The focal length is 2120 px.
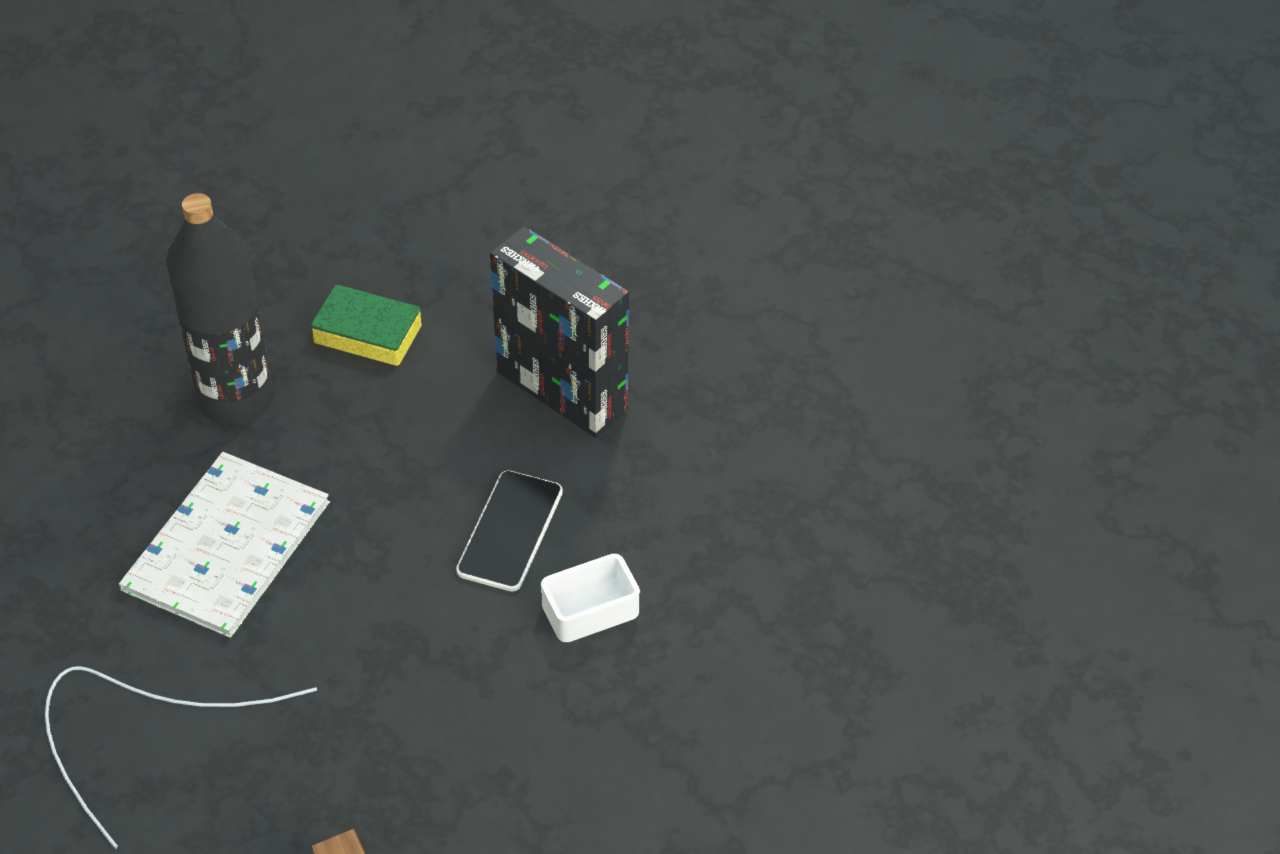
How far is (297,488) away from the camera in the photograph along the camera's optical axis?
236.6 centimetres

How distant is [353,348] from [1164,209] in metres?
1.038

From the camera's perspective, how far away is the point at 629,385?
2489 millimetres

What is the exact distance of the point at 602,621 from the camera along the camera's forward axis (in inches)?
88.72

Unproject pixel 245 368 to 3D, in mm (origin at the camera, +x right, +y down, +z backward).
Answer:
(-443, -66, -2381)

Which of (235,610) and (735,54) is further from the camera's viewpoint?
(735,54)

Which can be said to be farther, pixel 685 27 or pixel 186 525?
pixel 685 27

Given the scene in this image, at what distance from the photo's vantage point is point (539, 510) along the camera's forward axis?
92.83 inches

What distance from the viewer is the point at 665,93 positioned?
111.02 inches

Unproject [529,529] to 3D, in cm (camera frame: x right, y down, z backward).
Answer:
(-12.2, 11.3, -234.1)

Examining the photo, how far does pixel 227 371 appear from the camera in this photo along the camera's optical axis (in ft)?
7.782

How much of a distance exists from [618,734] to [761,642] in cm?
19.0

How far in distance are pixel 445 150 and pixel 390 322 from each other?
0.338 m

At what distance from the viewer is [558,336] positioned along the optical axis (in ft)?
7.724

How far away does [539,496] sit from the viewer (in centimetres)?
237.1

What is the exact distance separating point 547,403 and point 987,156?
2.319 feet

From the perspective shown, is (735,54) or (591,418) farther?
(735,54)
